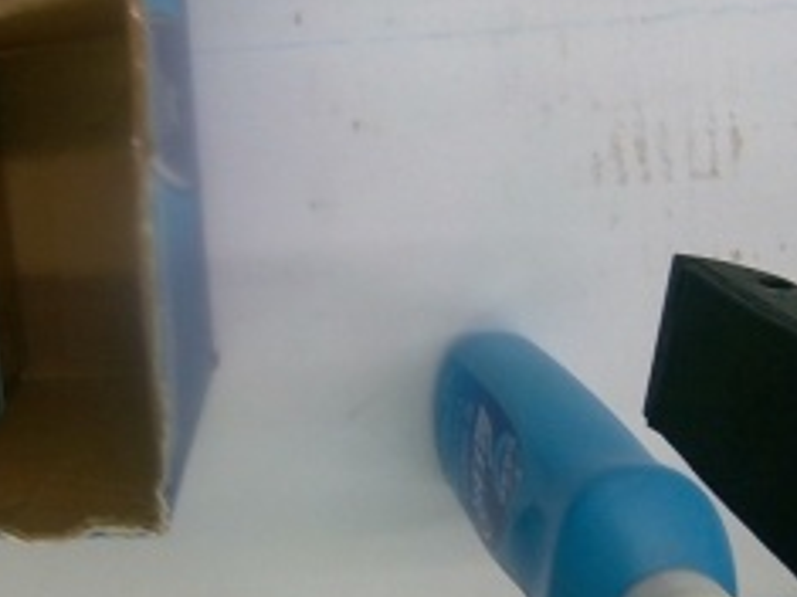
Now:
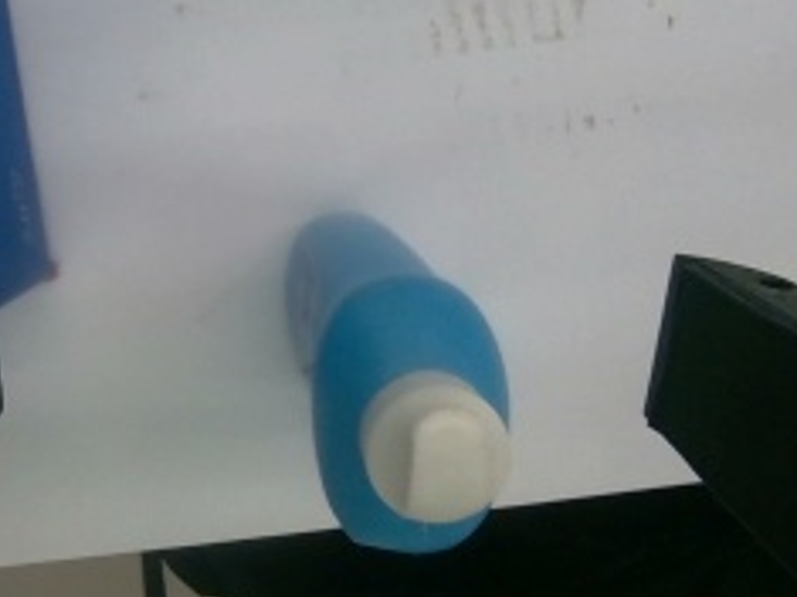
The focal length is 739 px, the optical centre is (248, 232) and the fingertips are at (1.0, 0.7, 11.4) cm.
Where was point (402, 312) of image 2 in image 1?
[643, 505]
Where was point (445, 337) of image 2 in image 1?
[689, 535]
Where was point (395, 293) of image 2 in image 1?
[633, 483]
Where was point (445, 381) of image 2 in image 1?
[706, 589]
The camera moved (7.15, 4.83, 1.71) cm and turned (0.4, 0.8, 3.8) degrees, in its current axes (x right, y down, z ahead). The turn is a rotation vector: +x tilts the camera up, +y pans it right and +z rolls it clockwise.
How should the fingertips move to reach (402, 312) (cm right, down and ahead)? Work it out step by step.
Same point in image 1: (643, 505)
Lens distortion: small
Without the rotation = (643, 505) rotated by (-0.4, -0.8, -3.8) degrees = (648, 482)
Shift in x = 648 - 402 = 246 px
Pixels from centre = 648 - 248 = 400 px
Depth = (focal length × move right - pixels from centre × move ahead) / shift = (739 × 7.15 - 400 × 1.71) / 246 = (5283.85 - 684) / 246 = 4599.85 / 246 = 18.7 cm
Right of the camera = (x - centre x) × depth / focal length = (402 - 248) × 18.7 / 739 = 3.9 cm
Down from the camera = (y - centre y) × depth / focal length = (312 - 232) × 18.7 / 739 = 2.0 cm
Offset = (right, down, depth) - fingertips = (3.9, 2.0, 18.7) - (1.0, 0.7, 11.4) = (2.9, 1.3, 7.3) cm
Between the fingers? no
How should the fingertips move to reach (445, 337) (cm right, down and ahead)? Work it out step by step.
Same point in image 1: (689, 535)
Lens distortion: small
Without the rotation = (689, 535) rotated by (-0.4, -0.8, -3.8) degrees = (695, 509)
Shift in x = 695 - 445 = 250 px
Pixels from centre = 695 - 248 = 447 px
Depth = (focal length × move right - pixels from centre × move ahead) / shift = (739 × 7.15 - 447 × 1.71) / 250 = (5283.85 - 764.37) / 250 = 4519.48 / 250 = 18.1 cm
Right of the camera = (x - centre x) × depth / focal length = (445 - 248) × 18.1 / 739 = 4.8 cm
Down from the camera = (y - centre y) × depth / focal length = (337 - 232) × 18.1 / 739 = 2.6 cm
Offset = (right, down, depth) - fingertips = (4.8, 2.6, 18.1) - (1.0, 0.7, 11.4) = (3.8, 1.9, 6.7) cm
Between the fingers? no
